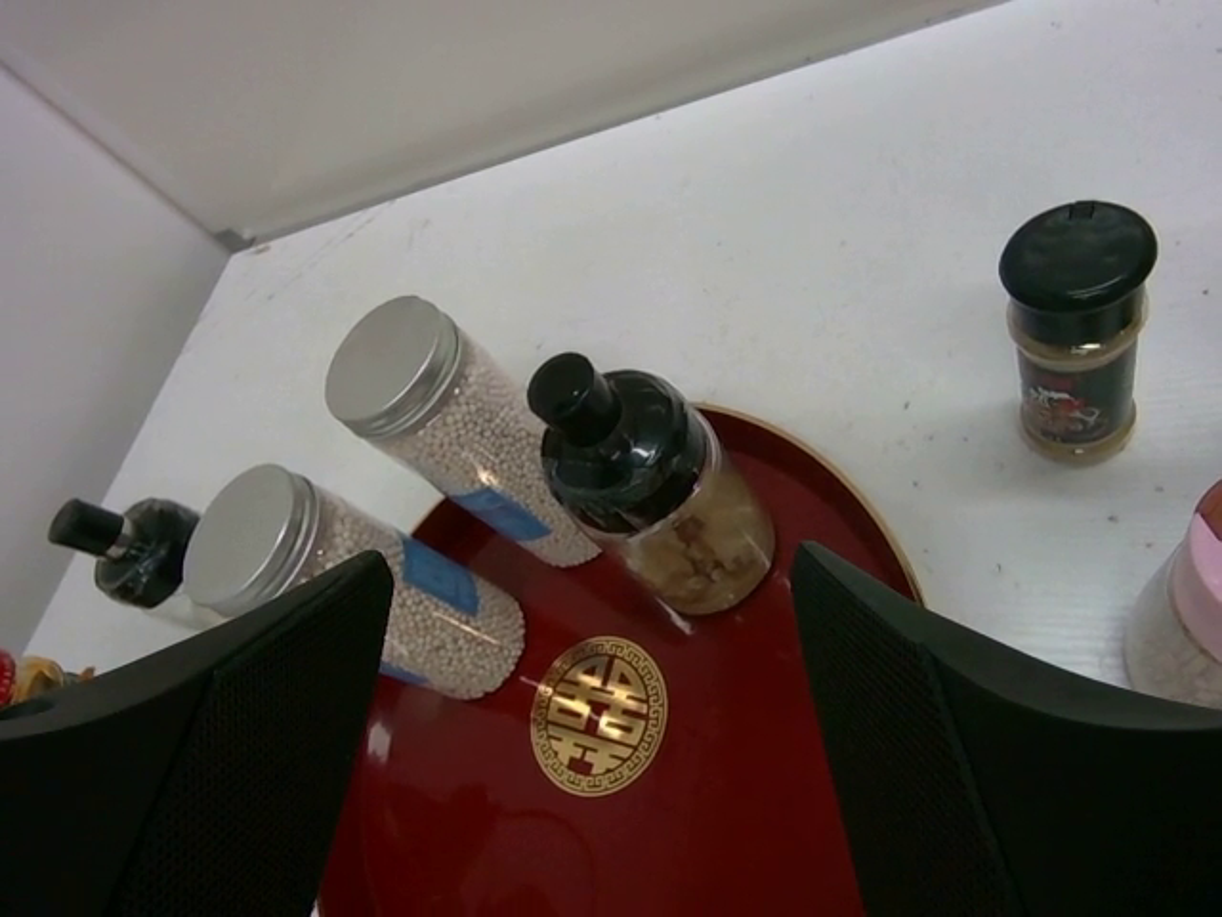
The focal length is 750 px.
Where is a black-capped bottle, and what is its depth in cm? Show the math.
Location: (638, 469)
Endpoints: (590, 535), (705, 420)
Apparent size = sqrt((705 - 590)^2 + (535 - 420)^2) = 163 px
Physical size ≈ 5.9 cm
Distance from the camera = focal length * physical size / apparent size = 750 * 5.9 / 163 = 27.1 cm
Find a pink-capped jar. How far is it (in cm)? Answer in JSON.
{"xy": [1173, 640], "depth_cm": 20.3}
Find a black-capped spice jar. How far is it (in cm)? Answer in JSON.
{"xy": [1079, 262], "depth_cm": 22.1}
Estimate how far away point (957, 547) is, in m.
0.302
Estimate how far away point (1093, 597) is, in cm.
27.1
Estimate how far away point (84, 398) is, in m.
0.732
